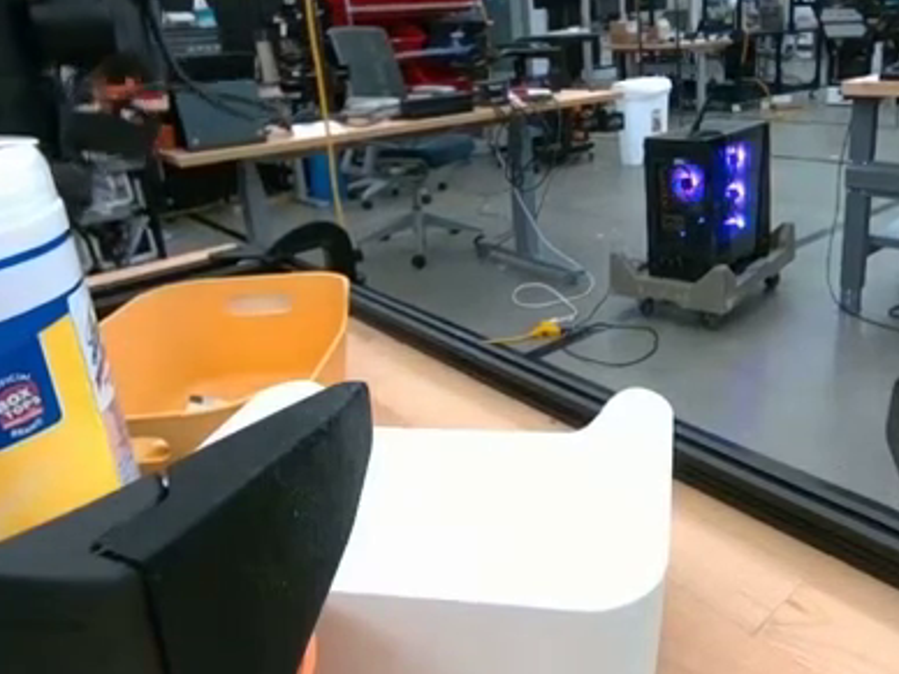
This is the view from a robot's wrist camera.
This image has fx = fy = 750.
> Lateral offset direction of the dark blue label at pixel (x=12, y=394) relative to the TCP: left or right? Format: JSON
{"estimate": "left"}
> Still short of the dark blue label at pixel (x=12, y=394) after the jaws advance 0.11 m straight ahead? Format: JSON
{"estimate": false}
